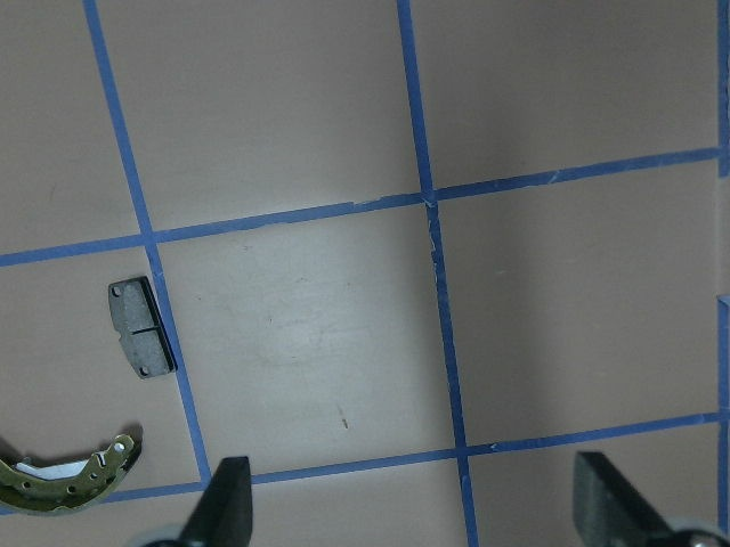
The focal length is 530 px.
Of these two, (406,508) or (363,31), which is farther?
(406,508)

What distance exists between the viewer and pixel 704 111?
0.423 metres

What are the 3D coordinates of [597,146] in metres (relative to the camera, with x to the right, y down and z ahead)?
(0.186, -0.105, 0.429)

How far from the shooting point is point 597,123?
0.425m

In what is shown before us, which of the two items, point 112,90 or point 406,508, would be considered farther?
point 406,508

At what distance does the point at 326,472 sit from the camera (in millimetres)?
498

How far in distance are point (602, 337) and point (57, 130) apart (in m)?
0.492

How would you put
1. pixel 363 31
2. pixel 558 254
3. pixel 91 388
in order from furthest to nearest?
1. pixel 91 388
2. pixel 558 254
3. pixel 363 31

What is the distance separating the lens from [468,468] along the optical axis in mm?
495

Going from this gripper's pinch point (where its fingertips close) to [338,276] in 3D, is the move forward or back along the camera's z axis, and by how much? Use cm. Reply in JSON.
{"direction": "forward", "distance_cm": 29.4}

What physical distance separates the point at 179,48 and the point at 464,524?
492mm

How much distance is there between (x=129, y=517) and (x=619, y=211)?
530 millimetres

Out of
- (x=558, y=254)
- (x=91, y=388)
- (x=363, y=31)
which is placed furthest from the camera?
(x=91, y=388)

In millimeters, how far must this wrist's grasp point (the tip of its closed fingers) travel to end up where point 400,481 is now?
366

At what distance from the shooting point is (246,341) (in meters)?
0.468

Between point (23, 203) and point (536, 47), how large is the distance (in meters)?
0.438

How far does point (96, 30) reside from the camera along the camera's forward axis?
0.412 meters

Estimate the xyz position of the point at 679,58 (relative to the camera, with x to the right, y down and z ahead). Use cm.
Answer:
(24.5, -17.1, 41.4)

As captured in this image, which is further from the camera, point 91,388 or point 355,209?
point 91,388

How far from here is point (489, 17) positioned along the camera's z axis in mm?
408

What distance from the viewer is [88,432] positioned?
489 millimetres

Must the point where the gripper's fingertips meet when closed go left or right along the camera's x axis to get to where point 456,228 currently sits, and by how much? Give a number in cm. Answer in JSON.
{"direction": "right", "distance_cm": 6.2}

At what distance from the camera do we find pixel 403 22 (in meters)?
0.409

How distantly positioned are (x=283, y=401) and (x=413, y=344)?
12.9 cm

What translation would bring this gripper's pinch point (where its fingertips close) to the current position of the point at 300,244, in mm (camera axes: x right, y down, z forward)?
(-70, -84, 288)

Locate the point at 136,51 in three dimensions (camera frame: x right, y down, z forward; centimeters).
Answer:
(-18.2, -17.6, 41.5)

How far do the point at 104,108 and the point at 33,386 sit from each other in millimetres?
258
